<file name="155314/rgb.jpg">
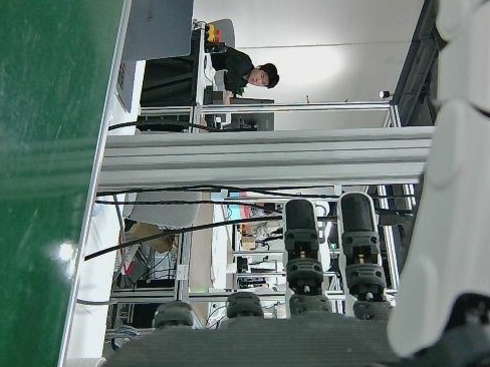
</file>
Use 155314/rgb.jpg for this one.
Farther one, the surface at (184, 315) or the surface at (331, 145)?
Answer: the surface at (331, 145)
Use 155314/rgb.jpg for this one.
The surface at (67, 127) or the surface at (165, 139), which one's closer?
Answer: the surface at (67, 127)
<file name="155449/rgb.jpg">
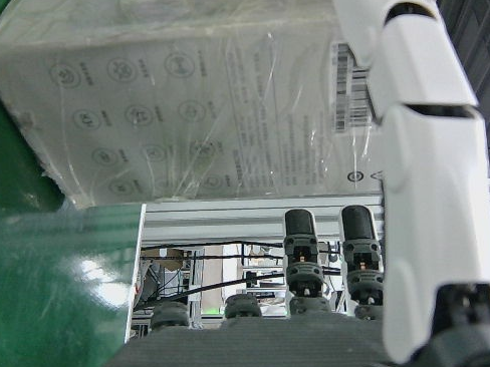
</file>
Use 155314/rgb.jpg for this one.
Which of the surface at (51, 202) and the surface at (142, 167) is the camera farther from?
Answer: the surface at (142, 167)
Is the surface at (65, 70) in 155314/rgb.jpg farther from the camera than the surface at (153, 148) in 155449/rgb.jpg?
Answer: yes
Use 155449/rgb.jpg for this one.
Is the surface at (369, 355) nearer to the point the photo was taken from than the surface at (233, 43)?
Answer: yes
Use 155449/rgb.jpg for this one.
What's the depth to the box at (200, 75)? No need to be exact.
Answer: 17 centimetres
